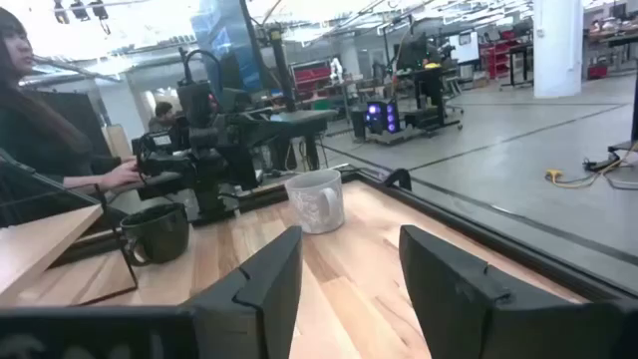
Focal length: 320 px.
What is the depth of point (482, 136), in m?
4.094
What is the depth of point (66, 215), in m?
0.442
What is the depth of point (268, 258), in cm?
8.0
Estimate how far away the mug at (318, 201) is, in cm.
56.5
